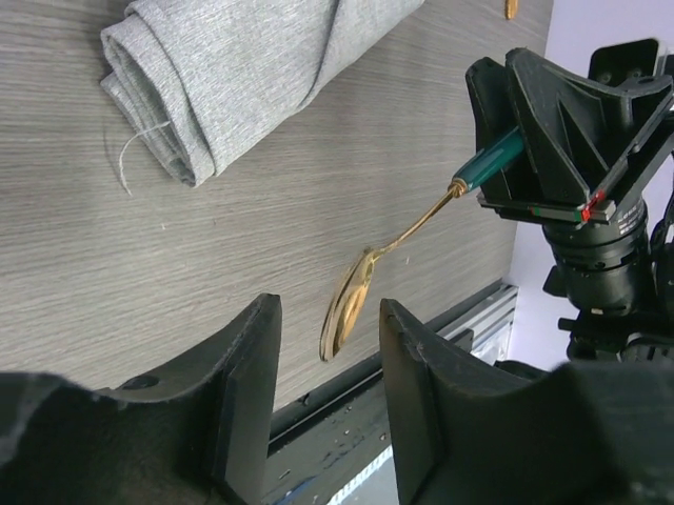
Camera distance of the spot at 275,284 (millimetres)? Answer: approx. 321 millimetres
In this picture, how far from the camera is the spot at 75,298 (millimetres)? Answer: approx. 215 millimetres
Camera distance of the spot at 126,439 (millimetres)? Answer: approx. 46 millimetres
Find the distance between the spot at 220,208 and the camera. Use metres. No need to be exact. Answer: approx. 0.27 metres
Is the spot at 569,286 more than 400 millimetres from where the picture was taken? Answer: no
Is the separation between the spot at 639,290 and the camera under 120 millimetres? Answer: no
